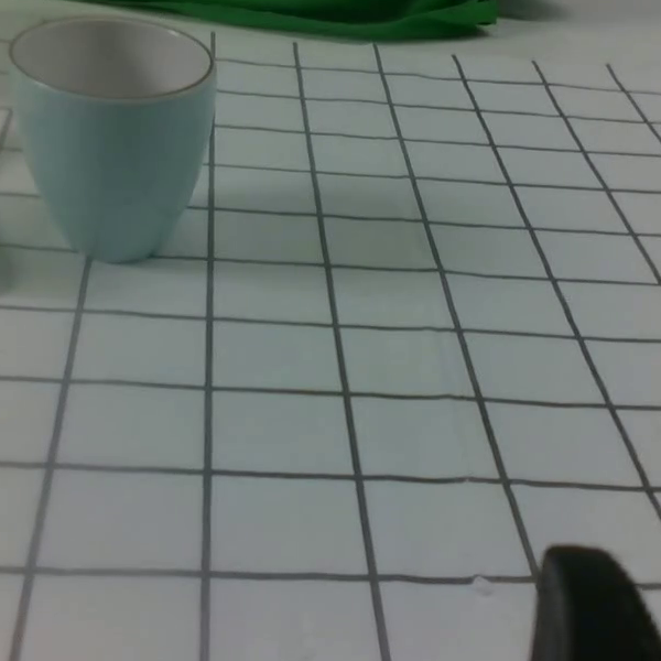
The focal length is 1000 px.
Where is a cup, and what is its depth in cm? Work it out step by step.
Location: (109, 75)
Edges: (112, 18), (112, 261)
Size in the image = 261 − 18 = 243 px
Actual size ≈ 9.4 cm
Depth = focal length × actual size / size in the image = 1000 × 9.4 / 243 = 38.7 cm
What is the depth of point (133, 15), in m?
0.594
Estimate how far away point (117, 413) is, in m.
0.328
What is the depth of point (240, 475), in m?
0.312
